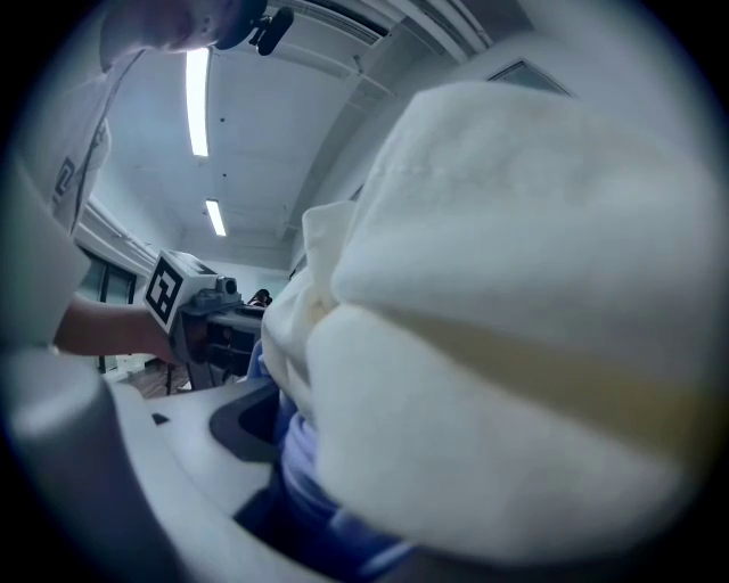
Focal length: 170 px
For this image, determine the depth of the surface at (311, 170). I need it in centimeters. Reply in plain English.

The surface at (311, 170) appears at a camera distance of 229.0 cm.

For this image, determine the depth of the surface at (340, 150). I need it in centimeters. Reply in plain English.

The surface at (340, 150) appears at a camera distance of 200.3 cm.

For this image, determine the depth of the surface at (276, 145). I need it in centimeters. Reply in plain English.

The surface at (276, 145) appears at a camera distance of 172.3 cm.

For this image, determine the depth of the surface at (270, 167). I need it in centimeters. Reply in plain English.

The surface at (270, 167) appears at a camera distance of 208.7 cm.

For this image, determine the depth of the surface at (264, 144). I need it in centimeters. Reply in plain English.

The surface at (264, 144) appears at a camera distance of 166.8 cm.

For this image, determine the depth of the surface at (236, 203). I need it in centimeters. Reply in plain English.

The surface at (236, 203) appears at a camera distance of 268.2 cm.

